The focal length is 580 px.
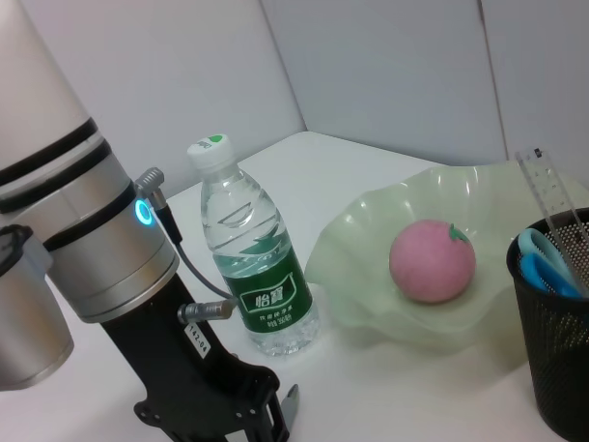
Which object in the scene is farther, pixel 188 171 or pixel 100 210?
pixel 188 171

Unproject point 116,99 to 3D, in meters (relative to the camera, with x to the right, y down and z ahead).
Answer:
(-0.241, -0.165, 0.800)

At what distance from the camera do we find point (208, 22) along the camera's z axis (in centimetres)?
82.2

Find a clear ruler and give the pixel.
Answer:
(546, 188)

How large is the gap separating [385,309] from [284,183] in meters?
0.339

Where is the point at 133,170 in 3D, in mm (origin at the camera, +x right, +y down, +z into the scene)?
(-230, -72, 840)

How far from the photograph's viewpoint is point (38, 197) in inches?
10.33

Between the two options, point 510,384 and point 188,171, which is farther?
point 188,171

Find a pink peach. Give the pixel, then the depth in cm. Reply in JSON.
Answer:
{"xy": [432, 261], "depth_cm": 42.7}

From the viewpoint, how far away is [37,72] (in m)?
0.255

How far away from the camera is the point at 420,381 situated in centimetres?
39.1

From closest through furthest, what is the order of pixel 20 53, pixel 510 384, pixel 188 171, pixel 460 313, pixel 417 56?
pixel 20 53 → pixel 510 384 → pixel 460 313 → pixel 417 56 → pixel 188 171

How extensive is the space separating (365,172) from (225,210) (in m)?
0.335

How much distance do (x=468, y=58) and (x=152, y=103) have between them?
44.8cm

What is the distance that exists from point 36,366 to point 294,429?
202mm

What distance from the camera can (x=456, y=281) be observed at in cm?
43.1

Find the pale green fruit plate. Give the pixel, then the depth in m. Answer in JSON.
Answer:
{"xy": [367, 279], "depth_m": 0.485}

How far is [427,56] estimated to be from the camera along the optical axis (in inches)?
23.98

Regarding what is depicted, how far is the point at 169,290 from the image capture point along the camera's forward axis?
0.304 metres

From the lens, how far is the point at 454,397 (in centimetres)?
37.1
